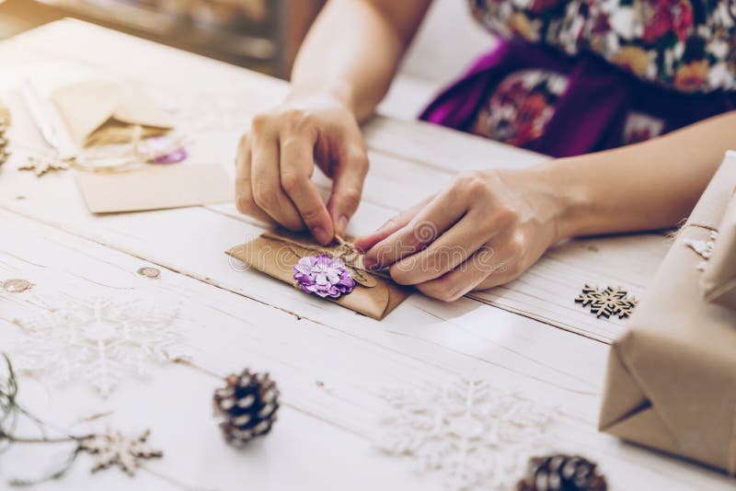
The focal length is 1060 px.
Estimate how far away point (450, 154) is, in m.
0.835
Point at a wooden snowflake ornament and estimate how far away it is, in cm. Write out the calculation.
Position in the image: (607, 302)
Edges: (576, 298), (636, 305)
Size in pixels = √((636 − 576)² + (305 − 298)²) = 60 px
Real size ≈ 3.8 cm
Distance from the camera = focal length × real size / size in pixels = 1060 × 3.8 / 60 = 67.1 cm
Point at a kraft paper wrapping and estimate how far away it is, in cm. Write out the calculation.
Position in the image: (301, 245)
Edges: (236, 245), (400, 302)
Size in pixels = √((400 − 236)² + (302 − 245)²) = 174 px
Real size ≈ 10.9 cm
Distance from the camera = focal length × real size / size in pixels = 1060 × 10.9 / 174 = 66.4 cm
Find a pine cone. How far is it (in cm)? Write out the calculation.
Position in the image: (247, 406)
Edges: (233, 444), (258, 373)
Size in pixels = √((258 − 233)² + (444 − 373)²) = 75 px
Real size ≈ 3.9 cm
Distance from the camera = focal length × real size / size in pixels = 1060 × 3.9 / 75 = 55.1 cm
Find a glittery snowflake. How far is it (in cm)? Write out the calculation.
Position in the image: (99, 340)
Edges: (15, 351), (180, 333)
Size in pixels = √((180 − 15)² + (351 − 333)²) = 166 px
Real size ≈ 9.4 cm
Distance from the camera = focal length × real size / size in pixels = 1060 × 9.4 / 166 = 60.0 cm
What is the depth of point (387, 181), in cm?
79.0
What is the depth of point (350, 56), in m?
0.864
